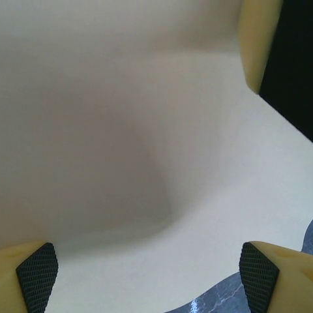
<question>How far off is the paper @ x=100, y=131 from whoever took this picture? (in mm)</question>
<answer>Somewhere near 90 millimeters.</answer>
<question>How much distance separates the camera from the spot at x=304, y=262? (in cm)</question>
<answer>It's 7.4 centimeters away.</answer>
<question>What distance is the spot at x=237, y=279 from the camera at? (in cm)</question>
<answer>Roughly 15.2 centimeters.</answer>
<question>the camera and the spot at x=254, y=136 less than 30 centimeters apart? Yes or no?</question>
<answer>Yes.</answer>
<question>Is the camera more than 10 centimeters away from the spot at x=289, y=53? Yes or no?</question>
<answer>No.</answer>
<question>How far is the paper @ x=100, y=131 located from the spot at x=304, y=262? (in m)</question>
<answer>Looks like 0.075 meters.</answer>
